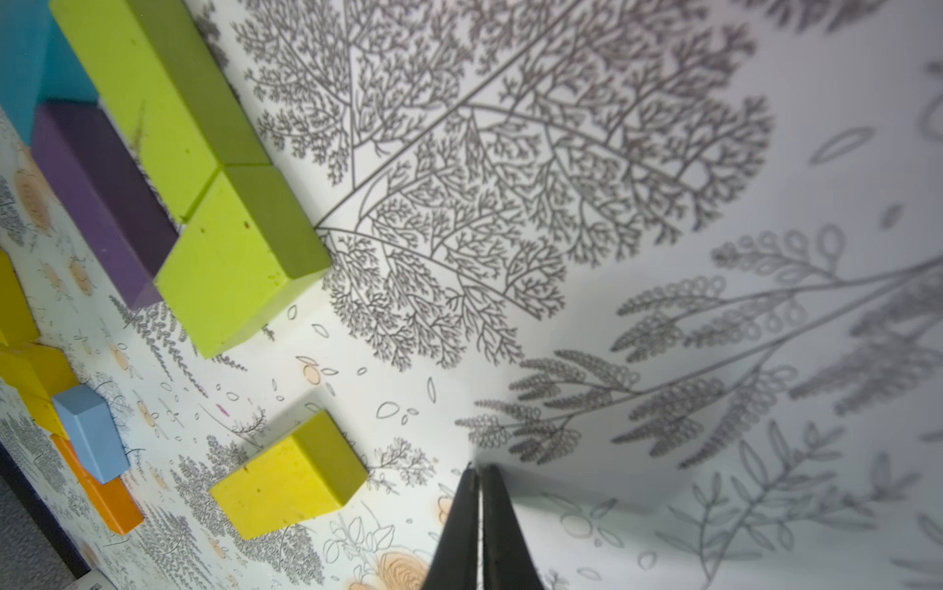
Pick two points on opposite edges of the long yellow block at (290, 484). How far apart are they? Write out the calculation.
Actual span ~ 2.9 cm
Opposite edges: (266, 450), (314, 518)
Span in pixels = sqrt((314 - 266)**2 + (518 - 450)**2) = 83 px
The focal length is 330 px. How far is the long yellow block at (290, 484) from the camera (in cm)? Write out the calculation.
Depth = focal length * actual span / span in pixels = 330 * 2.9 / 83 = 11.5 cm
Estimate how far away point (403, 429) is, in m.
0.105
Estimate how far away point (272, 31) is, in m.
0.079
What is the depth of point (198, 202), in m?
0.087
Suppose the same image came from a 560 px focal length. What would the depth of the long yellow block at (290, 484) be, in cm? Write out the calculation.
Depth = focal length * actual span / span in pixels = 560 * 2.9 / 83 = 19.6 cm
